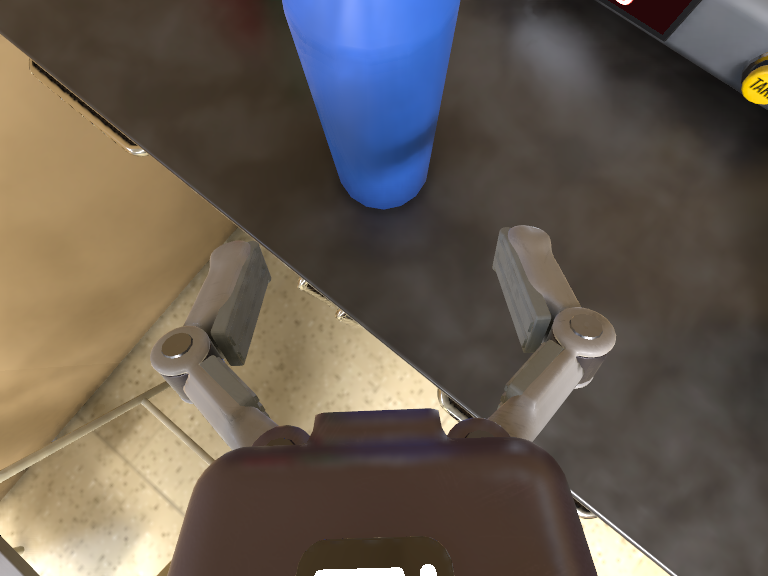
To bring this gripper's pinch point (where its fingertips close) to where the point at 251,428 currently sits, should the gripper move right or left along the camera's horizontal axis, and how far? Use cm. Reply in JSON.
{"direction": "left", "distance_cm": 2.5}

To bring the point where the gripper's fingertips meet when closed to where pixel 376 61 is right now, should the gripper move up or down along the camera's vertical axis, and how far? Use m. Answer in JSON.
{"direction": "up", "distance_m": 0.054}

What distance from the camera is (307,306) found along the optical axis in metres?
1.141

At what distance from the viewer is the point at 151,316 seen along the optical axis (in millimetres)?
1111

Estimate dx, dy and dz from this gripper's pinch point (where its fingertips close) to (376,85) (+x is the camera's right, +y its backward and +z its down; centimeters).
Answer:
(-0.1, -0.4, -5.3)

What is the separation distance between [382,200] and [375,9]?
0.122 metres

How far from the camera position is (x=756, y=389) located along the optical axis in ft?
0.720

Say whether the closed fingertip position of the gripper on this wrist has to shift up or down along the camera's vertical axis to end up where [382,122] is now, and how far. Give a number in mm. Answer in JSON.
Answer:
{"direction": "up", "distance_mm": 50}

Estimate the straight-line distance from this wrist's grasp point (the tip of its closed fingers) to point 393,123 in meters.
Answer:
0.057

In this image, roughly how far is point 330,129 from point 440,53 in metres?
0.057

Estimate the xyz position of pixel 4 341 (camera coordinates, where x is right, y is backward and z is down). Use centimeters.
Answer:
(-72.9, -75.1, 10.3)

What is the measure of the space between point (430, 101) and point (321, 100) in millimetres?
40

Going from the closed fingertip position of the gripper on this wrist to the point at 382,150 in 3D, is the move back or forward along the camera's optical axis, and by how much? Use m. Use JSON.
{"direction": "forward", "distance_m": 0.045}

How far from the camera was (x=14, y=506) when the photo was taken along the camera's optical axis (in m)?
1.085

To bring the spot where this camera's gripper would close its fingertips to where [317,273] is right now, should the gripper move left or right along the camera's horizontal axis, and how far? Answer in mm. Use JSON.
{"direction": "left", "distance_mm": 39}

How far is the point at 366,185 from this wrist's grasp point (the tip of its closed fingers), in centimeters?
9.5

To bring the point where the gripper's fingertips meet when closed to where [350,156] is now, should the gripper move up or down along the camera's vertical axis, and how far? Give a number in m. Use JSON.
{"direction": "up", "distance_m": 0.049}

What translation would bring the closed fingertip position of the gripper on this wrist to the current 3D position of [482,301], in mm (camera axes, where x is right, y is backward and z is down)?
(59, -111, 19)

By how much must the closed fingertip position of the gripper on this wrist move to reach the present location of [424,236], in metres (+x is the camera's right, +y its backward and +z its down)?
(0.026, -0.117, -0.020)

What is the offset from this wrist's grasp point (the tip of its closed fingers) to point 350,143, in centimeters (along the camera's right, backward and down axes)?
(-1.3, -4.4, -5.0)
